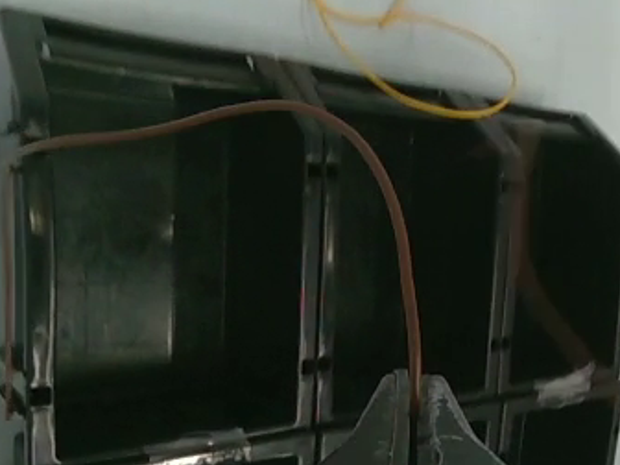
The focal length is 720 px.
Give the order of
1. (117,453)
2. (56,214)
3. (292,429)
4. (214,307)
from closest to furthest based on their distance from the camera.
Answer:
(117,453), (292,429), (56,214), (214,307)

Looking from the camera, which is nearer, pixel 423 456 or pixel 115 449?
pixel 423 456

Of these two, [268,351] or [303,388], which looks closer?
[303,388]

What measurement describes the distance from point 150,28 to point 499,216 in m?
0.20

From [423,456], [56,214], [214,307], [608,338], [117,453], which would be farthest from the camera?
[608,338]

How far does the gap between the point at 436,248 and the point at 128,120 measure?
186 mm

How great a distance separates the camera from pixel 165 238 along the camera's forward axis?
37.5 centimetres

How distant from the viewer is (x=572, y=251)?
1.601 ft

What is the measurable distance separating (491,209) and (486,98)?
88mm

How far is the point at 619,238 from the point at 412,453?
0.41 metres

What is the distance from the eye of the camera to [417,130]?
43.9 cm

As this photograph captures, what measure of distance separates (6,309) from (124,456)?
0.234 ft

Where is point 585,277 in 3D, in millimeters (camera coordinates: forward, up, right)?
(477, -31, 191)

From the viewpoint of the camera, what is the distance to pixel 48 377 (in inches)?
10.89

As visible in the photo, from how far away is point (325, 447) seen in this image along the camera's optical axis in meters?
0.33

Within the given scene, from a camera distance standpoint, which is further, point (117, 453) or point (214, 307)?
point (214, 307)

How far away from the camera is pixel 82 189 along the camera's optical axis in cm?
35.4

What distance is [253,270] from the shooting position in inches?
14.46

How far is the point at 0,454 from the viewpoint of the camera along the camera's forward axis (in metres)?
0.34

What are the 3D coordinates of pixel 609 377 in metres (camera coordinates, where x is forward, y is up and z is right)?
(0.449, -0.096, 0.198)

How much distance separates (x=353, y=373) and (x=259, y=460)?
0.381 ft

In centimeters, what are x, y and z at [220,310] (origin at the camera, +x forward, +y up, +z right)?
(39.2, -4.2, -4.6)

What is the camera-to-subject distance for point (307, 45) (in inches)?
16.26
